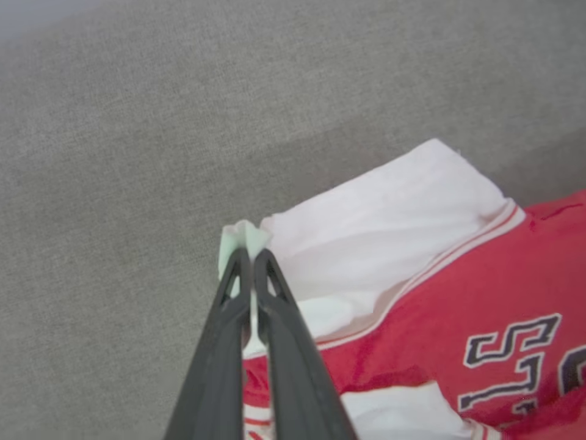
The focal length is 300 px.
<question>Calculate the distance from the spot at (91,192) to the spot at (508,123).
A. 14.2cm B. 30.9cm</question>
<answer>B</answer>
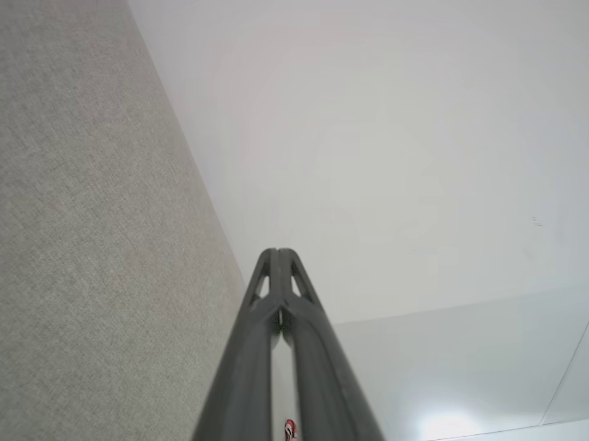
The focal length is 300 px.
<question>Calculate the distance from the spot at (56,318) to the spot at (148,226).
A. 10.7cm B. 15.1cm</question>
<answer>A</answer>
